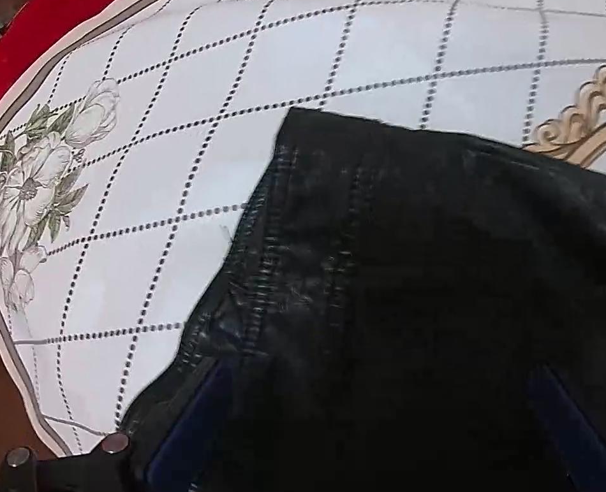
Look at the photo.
Prompt: what depth is the spot at pixel column 179, row 199 at
Answer in inches. Number only.
Response: 8.7

Prompt: How far away does the spot at pixel column 150, row 123 sit from the point where this was shot? Answer in inches. Number only.
Response: 9.6

Prompt: If you measured from the camera, would the spot at pixel column 84, row 283 or the spot at pixel column 224, row 447 be closer?
Response: spot at pixel column 224, row 447

Prompt: Depth estimate for the spot at pixel column 352, row 252, please. Answer in inches. Number only.
Response: 6.4

Prompt: What's the distance to the spot at pixel column 450, row 417 from the camera position? Answer in inches. Number only.
Response: 5.3

Prompt: Estimate the camera's range to the spot at pixel column 449, row 189. Answer in inches. Number only.
Response: 6.2

